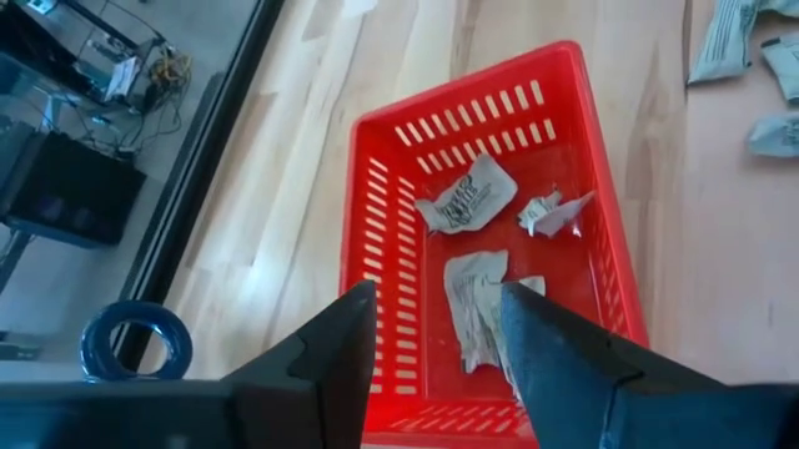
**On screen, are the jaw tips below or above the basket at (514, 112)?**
below

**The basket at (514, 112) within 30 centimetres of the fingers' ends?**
yes

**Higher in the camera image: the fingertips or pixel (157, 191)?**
pixel (157, 191)

